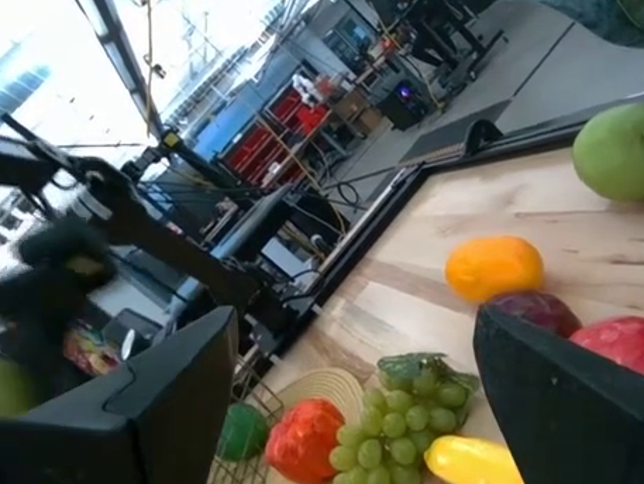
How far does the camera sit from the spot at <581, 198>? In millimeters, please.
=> The depth is 421 mm.
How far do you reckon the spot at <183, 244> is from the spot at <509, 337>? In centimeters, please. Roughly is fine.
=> ~59 cm
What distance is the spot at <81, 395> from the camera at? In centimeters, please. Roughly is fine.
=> Somewhere near 6 cm.
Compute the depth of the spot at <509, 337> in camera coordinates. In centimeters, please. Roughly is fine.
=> That's 9 cm.
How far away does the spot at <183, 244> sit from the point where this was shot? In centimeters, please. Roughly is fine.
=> 63 cm from the camera.
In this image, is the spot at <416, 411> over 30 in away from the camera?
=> No
